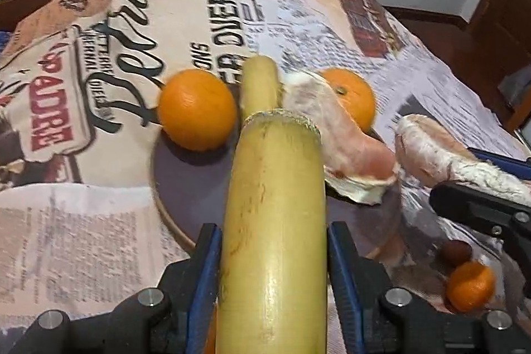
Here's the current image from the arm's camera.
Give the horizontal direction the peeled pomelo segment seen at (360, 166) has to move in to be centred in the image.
Left.
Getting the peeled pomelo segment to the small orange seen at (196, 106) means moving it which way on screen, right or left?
Left.
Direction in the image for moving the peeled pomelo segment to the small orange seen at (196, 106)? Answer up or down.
Up.
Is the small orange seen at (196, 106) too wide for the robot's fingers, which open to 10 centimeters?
No.
